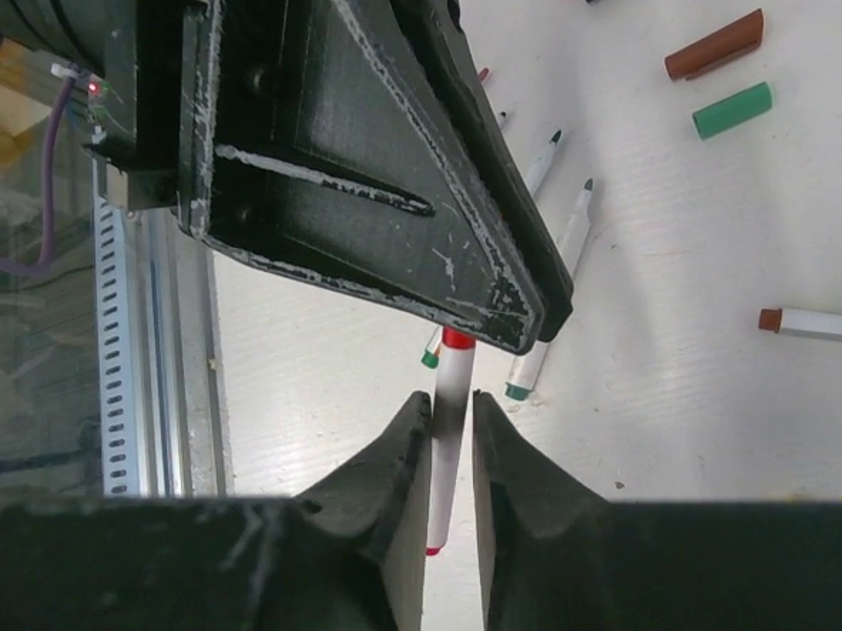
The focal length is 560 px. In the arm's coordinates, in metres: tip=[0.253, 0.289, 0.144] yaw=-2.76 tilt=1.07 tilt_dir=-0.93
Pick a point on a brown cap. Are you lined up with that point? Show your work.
Brown cap: at (738, 39)
Going straight down, the gripper lands at: (566, 407)
Error right in the picture: about 0.083 m
Error up in the picture: about 0.159 m
Picture right, in the arm's axes = (cos(yaw), sin(yaw)) = (cos(-2.76), sin(-2.76)) = (-0.928, -0.372)
Picture up, in the arm's axes = (-sin(yaw), cos(yaw)) = (0.372, -0.928)
Move = error right * picture right + error up * picture up = 0.083 * (-0.928, -0.372) + 0.159 * (0.372, -0.928) = (-0.018, -0.178) m
Goal = tip + move = (0.253, 0.289) + (-0.018, -0.178) = (0.235, 0.111) m
Length of the move = sqrt((-0.018)^2 + (-0.178)^2) = 0.179 m
Lined up (within 0.02 m)? 0.179 >= 0.02, so no
